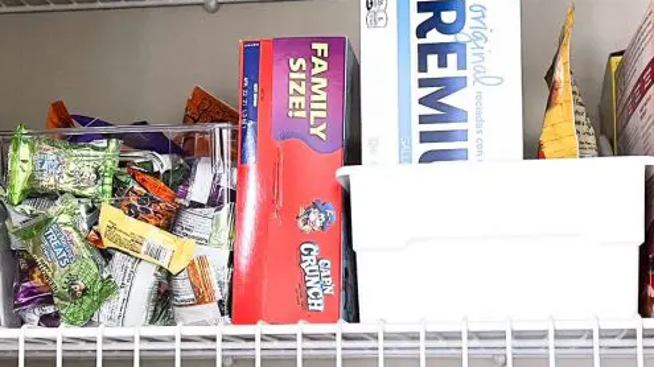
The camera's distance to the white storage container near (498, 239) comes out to 109 centimeters.
